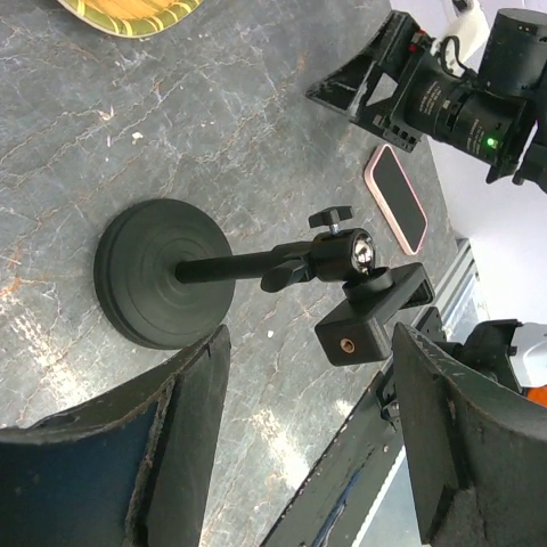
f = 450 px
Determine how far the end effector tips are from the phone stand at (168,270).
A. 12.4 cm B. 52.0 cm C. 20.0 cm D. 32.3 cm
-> C
